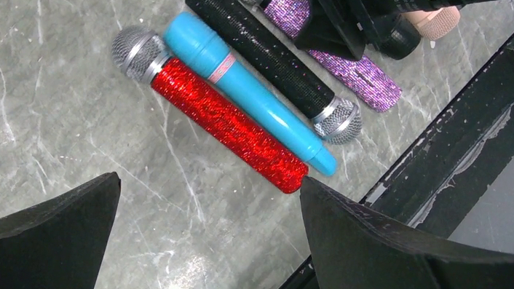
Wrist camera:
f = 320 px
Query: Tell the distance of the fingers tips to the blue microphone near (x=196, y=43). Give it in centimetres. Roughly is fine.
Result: The fingertips are 18 cm from the blue microphone near (x=196, y=43).
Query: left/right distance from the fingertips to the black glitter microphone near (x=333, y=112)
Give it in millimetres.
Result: 120 mm right or so.
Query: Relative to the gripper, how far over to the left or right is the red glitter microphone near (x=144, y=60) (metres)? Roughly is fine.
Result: About 0.07 m left, I think.
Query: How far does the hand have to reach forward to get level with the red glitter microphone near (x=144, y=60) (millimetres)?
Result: That'd be 159 mm.
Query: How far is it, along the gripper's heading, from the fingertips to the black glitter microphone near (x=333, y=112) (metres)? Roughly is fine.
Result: 0.15 m forward.
